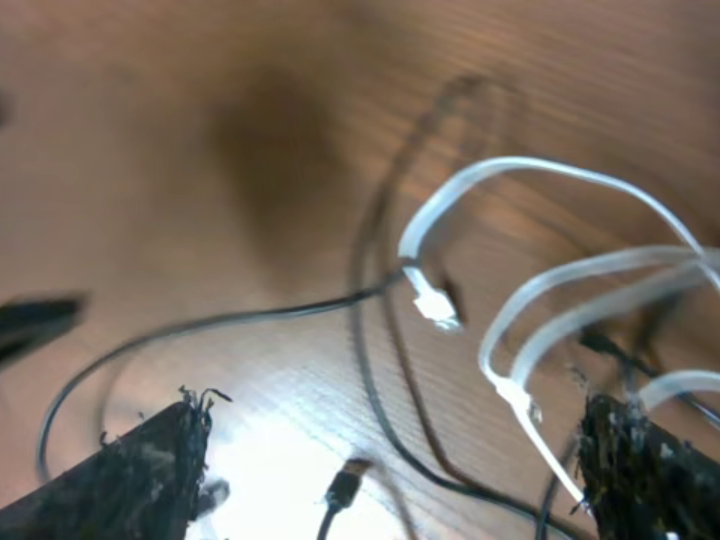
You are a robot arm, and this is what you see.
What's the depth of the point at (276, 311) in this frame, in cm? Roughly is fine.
31 centimetres
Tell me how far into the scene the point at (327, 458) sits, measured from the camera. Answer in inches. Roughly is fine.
11 inches
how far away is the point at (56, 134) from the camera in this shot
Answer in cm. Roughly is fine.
36 centimetres
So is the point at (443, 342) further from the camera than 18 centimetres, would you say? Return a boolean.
True
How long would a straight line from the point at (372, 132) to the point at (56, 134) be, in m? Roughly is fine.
0.24 metres
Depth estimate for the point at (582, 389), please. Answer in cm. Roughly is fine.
26 centimetres
